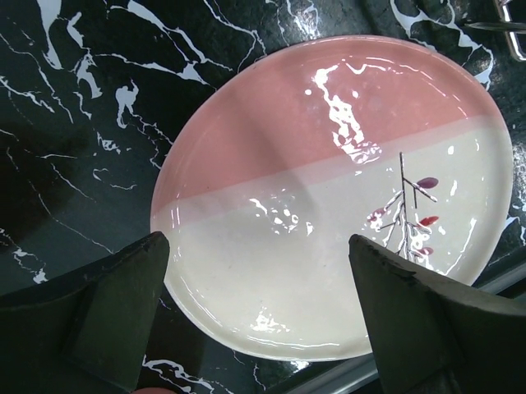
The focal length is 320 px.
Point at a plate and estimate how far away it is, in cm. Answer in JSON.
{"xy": [340, 137], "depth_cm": 17.0}
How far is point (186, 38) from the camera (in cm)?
14.8
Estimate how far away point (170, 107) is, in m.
0.161
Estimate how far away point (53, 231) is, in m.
0.182
